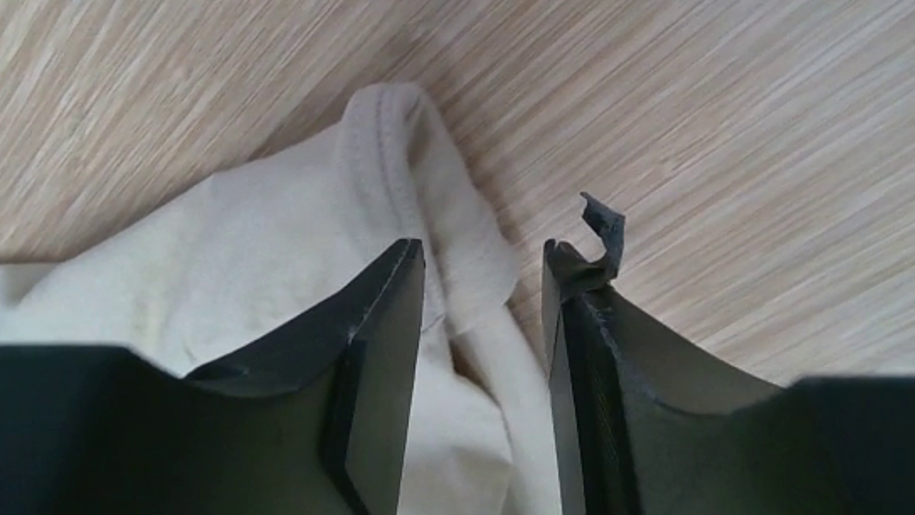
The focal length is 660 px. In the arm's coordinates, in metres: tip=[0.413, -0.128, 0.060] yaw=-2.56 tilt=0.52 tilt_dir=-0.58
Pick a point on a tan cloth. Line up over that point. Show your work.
Tan cloth: pixel (275, 233)
Where the gripper would land: (516, 181)
Offset right in the image ≈ -0.066 m
Offset up in the image ≈ -0.015 m
Image right, in the arm's axes = (cos(yaw), sin(yaw)) = (cos(-2.56), sin(-2.56)) = (-0.836, -0.549)
Image up, in the arm's axes = (-sin(yaw), cos(yaw)) = (0.549, -0.836)
Move = offset right × image right + offset up × image up = -0.066 × (-0.836, -0.549) + (-0.015) × (0.549, -0.836) = (0.047, 0.049) m
New position = tip + move = (0.413, -0.128) + (0.047, 0.049) = (0.460, -0.079) m
Distance to move = √(0.047² + 0.049²) = 0.068 m
Lined up already (within 0.02 m)? 0.068 ≥ 0.02, so no
